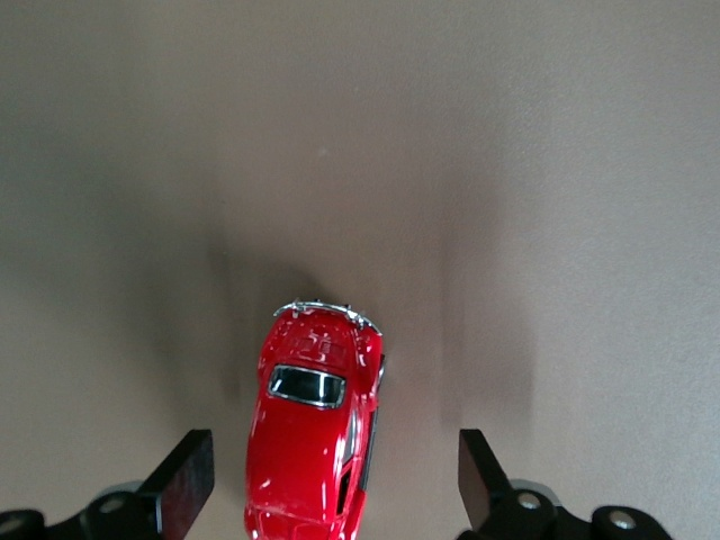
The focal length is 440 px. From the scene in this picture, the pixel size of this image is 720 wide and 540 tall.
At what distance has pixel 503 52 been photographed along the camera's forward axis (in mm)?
137

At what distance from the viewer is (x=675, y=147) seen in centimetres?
13.4

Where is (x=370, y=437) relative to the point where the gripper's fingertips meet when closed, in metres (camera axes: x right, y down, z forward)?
(0.013, 0.000, 0.002)

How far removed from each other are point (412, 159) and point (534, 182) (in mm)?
41

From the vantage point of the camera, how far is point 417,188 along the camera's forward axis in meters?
0.151

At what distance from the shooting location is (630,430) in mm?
157

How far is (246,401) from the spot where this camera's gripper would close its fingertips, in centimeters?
4.3

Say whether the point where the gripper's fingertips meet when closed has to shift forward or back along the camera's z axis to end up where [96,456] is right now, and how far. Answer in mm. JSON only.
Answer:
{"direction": "forward", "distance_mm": 36}

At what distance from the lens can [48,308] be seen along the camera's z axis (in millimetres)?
186

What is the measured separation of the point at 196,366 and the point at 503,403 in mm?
125

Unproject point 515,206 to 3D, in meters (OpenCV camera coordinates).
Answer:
(0.051, -0.023, 0.147)

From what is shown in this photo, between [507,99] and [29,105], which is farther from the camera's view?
[29,105]

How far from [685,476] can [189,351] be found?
196 millimetres

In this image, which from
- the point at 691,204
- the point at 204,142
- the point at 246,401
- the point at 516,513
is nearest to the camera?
the point at 516,513

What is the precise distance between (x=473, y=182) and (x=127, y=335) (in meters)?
0.153

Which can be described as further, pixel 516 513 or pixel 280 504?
pixel 280 504

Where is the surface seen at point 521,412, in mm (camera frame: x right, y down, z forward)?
(59, 51, 162)

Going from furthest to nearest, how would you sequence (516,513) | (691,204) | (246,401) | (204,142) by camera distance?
(246,401)
(204,142)
(691,204)
(516,513)

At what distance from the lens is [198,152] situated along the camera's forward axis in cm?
16.1

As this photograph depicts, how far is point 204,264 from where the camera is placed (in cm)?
17.2

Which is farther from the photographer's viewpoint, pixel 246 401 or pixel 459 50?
pixel 246 401

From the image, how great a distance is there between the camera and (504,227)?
0.488ft

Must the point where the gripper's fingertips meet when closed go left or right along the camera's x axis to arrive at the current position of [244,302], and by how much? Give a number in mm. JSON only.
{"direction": "left", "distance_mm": 36}

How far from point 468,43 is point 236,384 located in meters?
0.152

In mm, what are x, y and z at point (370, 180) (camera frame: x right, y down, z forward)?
(3, -33, 153)

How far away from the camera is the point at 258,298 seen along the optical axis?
6.66 inches

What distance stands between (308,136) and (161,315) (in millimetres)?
96
